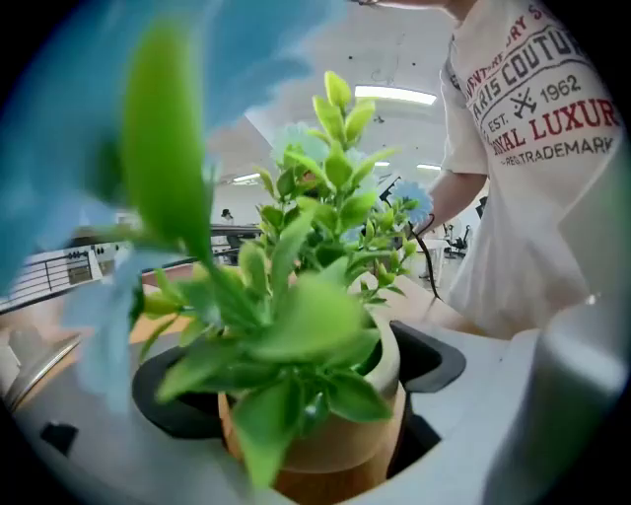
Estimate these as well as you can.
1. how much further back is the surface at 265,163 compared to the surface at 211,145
About 112 cm.
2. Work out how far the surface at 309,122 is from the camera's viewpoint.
About 263 cm.
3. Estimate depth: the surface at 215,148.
About 295 cm.
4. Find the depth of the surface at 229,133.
About 249 cm.
